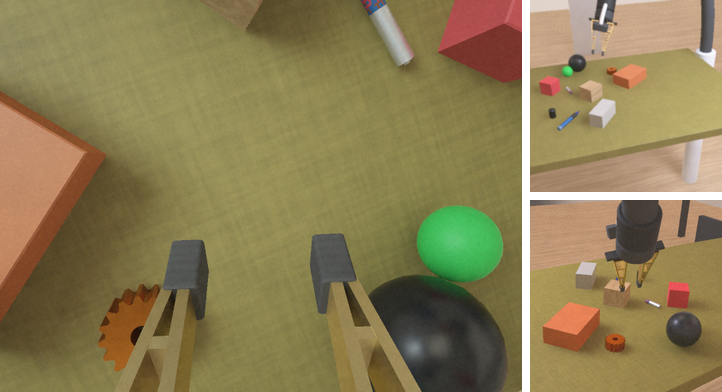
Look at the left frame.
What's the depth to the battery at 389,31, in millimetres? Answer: 206 millimetres
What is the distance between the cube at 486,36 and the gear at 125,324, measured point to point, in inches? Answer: 9.0 inches
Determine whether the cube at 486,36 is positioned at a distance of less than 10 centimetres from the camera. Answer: no
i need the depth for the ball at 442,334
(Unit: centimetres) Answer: 16.5 centimetres
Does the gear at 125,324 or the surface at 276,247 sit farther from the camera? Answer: the surface at 276,247
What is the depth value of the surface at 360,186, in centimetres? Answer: 22.1 centimetres
